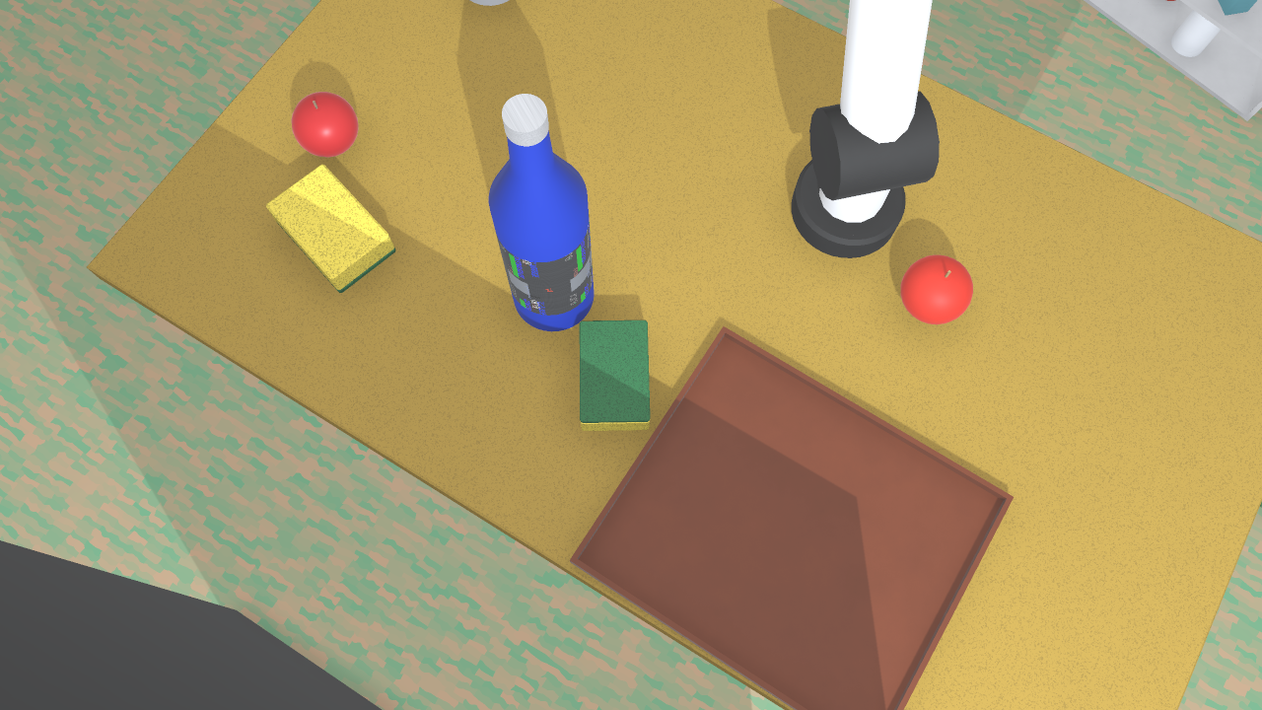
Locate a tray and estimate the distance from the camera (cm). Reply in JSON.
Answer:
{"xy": [794, 533], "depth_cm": 87.7}

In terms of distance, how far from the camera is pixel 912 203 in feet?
3.25

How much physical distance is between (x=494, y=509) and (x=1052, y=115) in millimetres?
1665

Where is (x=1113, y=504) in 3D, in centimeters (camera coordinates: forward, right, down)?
(89.1, 42.3, 13.1)

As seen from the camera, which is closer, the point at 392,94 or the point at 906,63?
the point at 906,63

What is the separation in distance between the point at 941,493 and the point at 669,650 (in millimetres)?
928

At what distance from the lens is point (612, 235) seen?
977mm

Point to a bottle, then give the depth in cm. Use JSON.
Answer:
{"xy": [541, 222], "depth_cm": 75.4}

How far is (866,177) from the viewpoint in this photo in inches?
33.32

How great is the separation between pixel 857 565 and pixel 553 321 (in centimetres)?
34.1

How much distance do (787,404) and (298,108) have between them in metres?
0.54

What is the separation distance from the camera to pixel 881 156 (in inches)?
33.01

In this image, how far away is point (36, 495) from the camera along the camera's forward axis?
1.79 meters

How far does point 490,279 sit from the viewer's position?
96.0 cm

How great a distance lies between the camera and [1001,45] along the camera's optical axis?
2.14 meters

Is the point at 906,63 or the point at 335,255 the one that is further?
the point at 335,255

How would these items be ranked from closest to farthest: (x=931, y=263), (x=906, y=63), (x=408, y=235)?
(x=906, y=63) → (x=931, y=263) → (x=408, y=235)

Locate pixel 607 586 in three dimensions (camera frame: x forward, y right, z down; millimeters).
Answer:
(857, -20, 195)

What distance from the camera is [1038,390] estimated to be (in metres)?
0.93
